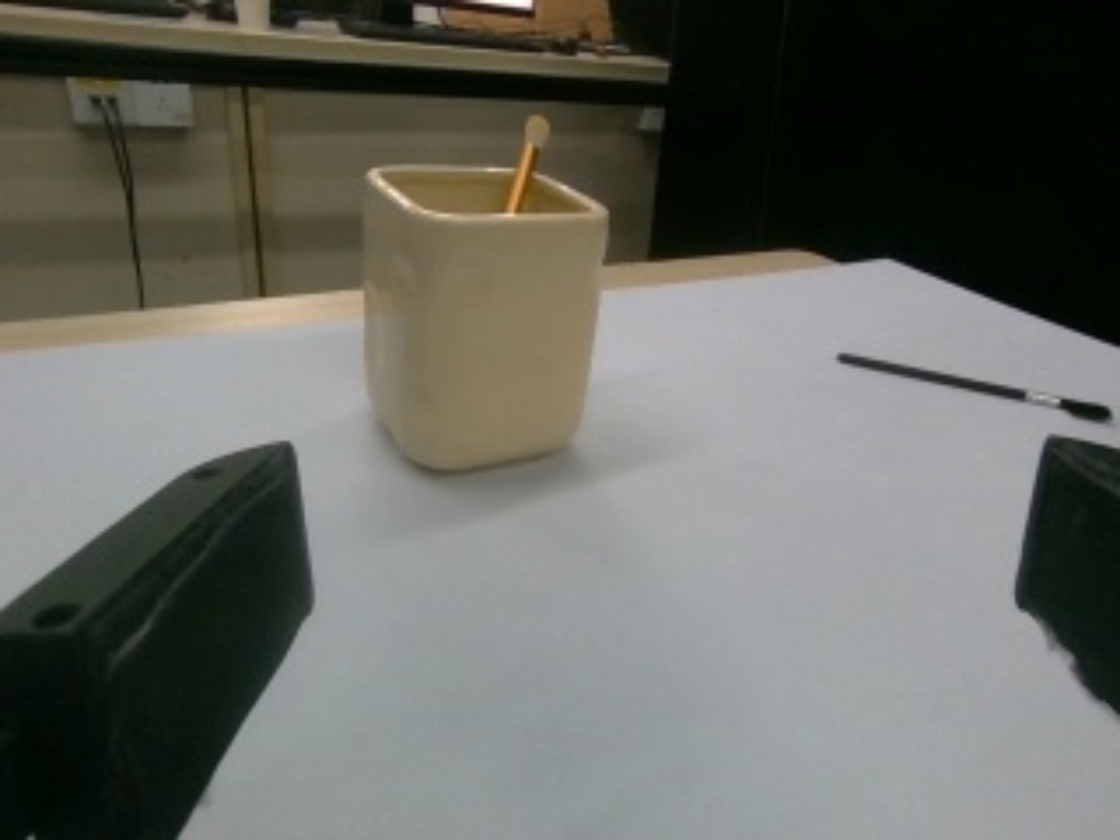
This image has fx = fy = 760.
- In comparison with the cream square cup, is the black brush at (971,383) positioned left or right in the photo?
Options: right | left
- right
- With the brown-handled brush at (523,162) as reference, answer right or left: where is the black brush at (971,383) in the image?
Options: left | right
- right
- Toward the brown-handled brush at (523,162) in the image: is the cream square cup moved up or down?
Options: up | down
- up
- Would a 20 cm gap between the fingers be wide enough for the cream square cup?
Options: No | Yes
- Yes
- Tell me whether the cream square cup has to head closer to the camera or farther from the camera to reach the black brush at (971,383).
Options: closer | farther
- farther
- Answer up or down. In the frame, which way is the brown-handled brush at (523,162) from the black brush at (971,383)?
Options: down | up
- up
